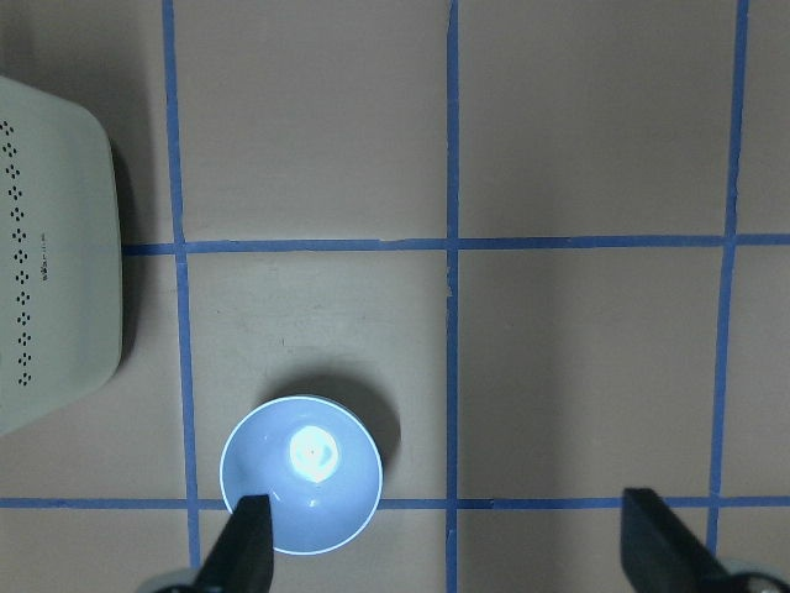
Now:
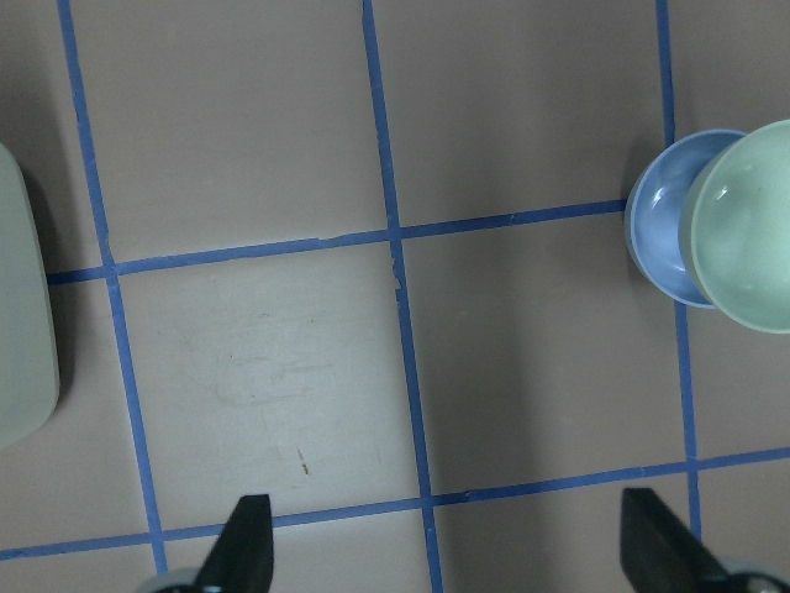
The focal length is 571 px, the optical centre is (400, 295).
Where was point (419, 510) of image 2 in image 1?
[443, 511]
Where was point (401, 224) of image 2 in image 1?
[460, 235]
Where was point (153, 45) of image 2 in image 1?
[246, 39]
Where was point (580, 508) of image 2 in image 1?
[600, 529]
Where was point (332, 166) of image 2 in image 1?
[401, 172]
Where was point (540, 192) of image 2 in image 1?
[597, 219]
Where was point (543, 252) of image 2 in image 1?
[594, 278]
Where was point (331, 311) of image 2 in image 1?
[382, 311]
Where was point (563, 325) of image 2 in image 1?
[605, 350]
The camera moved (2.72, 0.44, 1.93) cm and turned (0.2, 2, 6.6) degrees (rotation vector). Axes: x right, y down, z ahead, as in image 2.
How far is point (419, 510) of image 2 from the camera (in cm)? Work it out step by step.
Same point in image 1: (443, 511)
Lens distortion: small
Corrected for the turn = (443, 511) rotated by (-0.2, -2, -6.6) degrees = (448, 507)
Parallax in x = 448 - 419 = 29 px
Pixels from centre = 448 - 400 = 48 px
Depth = (focal length * move right - pixels from centre * move ahead) / parallax = (571 * 2.72 - 48 * 1.93) / 29 = (1553.12 - 92.64) / 29 = 1460.48 / 29 = 50.4 cm
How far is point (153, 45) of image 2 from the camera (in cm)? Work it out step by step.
Same point in image 1: (246, 39)
Lens distortion: small
Corrected for the turn = (246, 39) rotated by (-0.2, -2, -6.6) degrees = (196, 59)
Parallax in x = 196 - 153 = 43 px
Pixels from centre = 196 - 400 = -204 px
Depth = (focal length * move right - pixels from centre * move ahead) / parallax = (571 * 2.72 - (-204) * 1.93) / 43 = (1553.12 - (-393.72)) / 43 = 1946.84 / 43 = 45.3 cm
